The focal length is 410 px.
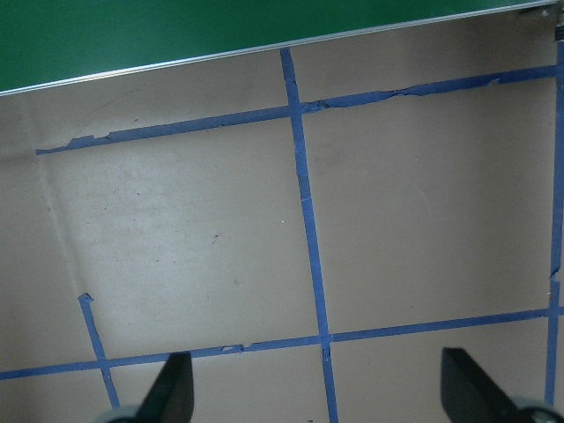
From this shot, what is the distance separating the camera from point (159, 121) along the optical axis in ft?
1.25

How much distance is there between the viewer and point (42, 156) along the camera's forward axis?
15.50 inches

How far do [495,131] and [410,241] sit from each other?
0.427 ft

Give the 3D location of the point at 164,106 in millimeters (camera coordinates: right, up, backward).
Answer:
(-113, 97, -379)

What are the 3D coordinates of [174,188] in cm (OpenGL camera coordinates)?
(-10.8, 2.2, -39.9)

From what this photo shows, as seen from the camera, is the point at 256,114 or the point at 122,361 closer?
the point at 256,114

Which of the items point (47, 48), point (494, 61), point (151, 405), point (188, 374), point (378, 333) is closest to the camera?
point (151, 405)

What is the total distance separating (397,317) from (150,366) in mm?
277

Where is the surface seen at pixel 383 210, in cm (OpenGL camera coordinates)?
(9.7, 0.1, -40.2)

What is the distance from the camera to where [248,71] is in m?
0.37

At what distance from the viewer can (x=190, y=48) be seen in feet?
0.97

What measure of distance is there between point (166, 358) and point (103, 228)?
0.16 meters

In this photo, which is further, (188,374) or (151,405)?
(188,374)

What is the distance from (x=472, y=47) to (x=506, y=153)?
0.339ft

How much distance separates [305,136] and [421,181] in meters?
0.12

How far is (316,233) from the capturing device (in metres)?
0.41

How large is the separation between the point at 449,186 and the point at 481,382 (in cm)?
30.2

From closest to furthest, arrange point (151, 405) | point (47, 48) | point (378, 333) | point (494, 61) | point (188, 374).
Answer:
1. point (151, 405)
2. point (188, 374)
3. point (47, 48)
4. point (494, 61)
5. point (378, 333)

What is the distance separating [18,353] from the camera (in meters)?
0.46

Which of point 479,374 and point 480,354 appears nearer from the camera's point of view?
point 479,374

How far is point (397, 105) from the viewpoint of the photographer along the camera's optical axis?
374 millimetres

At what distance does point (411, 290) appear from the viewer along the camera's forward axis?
42.4 centimetres

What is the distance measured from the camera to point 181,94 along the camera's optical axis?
14.78 inches
